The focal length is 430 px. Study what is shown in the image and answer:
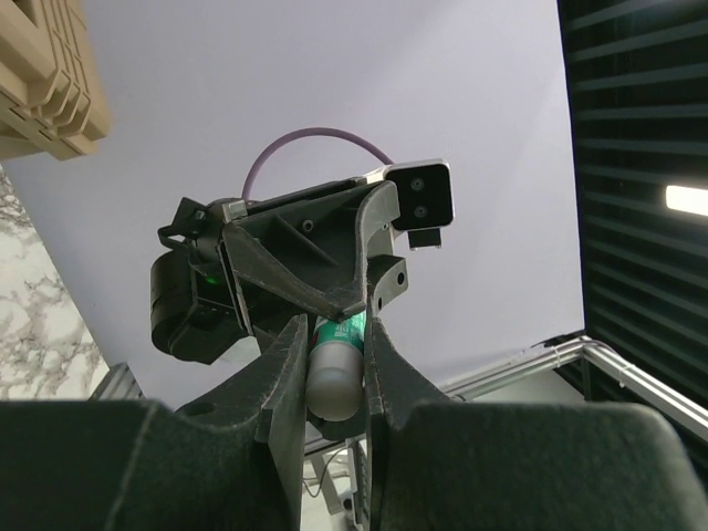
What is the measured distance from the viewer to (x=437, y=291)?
87.8 cm

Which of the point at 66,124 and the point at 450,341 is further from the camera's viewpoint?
the point at 450,341

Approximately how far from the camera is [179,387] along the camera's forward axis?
33.32 inches

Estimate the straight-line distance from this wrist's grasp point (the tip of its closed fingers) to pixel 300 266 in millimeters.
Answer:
44

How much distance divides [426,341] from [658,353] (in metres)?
2.57

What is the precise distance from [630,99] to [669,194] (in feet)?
1.81

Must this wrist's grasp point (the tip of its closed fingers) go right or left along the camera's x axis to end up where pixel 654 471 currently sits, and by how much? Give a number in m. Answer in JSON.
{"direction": "right", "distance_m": 0.028}

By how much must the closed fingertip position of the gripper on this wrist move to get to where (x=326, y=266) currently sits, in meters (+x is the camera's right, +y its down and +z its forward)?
(-0.006, -0.021, 0.030)

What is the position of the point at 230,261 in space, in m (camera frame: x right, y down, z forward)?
(-0.060, -0.004, 0.206)

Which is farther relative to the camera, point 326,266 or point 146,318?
point 146,318

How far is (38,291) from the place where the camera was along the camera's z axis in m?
0.64

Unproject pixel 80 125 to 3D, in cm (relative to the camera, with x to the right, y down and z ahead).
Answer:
(-29.7, -15.5, 45.8)

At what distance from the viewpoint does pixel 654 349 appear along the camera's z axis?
275.4cm

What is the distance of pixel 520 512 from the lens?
2.9 centimetres

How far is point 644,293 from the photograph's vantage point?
2.71 metres

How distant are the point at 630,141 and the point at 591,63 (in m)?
0.49

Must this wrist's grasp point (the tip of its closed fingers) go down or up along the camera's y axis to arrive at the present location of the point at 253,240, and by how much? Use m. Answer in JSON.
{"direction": "up", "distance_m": 0.032}

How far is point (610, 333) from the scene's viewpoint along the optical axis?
2.98 meters

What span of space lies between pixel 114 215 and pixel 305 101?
379 mm

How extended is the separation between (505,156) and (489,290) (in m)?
0.27

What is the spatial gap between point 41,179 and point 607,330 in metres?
3.25

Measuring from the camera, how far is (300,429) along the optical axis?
6.9 centimetres

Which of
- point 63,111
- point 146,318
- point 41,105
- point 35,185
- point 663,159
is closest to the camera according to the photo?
point 41,105

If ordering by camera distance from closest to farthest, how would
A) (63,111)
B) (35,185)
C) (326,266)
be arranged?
(326,266), (63,111), (35,185)

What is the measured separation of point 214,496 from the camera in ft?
0.13

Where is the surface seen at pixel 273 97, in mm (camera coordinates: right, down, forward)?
(-140, -289, 722)

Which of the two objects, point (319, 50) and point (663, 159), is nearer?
point (319, 50)
